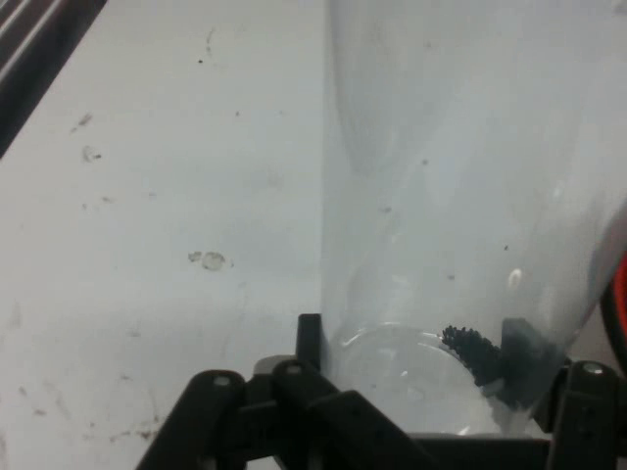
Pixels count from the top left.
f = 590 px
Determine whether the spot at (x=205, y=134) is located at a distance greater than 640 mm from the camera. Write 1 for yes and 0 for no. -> 0
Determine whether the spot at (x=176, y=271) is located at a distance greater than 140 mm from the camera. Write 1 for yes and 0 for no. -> 1
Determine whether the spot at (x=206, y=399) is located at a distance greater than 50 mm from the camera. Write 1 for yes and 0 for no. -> 1
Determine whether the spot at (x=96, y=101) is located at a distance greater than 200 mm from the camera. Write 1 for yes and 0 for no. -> 1
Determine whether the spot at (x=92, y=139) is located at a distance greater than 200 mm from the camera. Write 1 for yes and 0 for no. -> 1
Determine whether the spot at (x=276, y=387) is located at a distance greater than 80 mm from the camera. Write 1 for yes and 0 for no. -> 1
